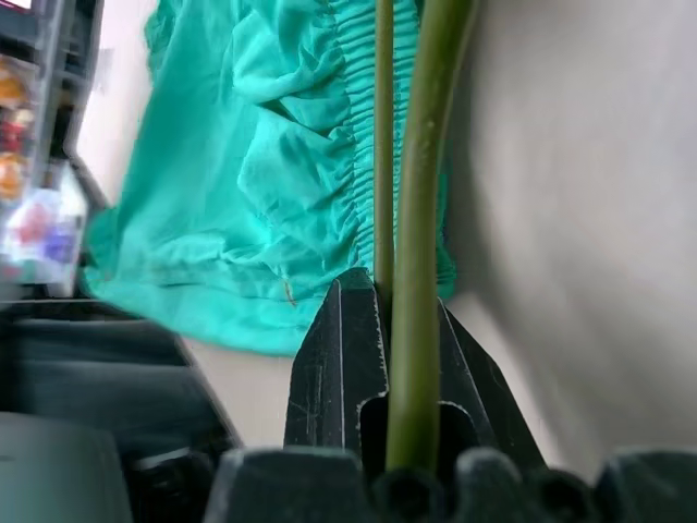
Need to know the nearer one: the point at [100, 465] or the point at [668, 262]. The point at [668, 262]
Could you work out the distance between the point at [187, 497] and the point at [595, 17] (mm)? ~355 mm
How far away from the viewer does the point at [566, 452] sit (mm)? ~107 mm
The point at [100, 465] and the point at [566, 452]: distance (mm)? ~290 mm
Is the point at [595, 17] nearer to the camera than the point at [127, 224], or the other way round? The point at [595, 17]
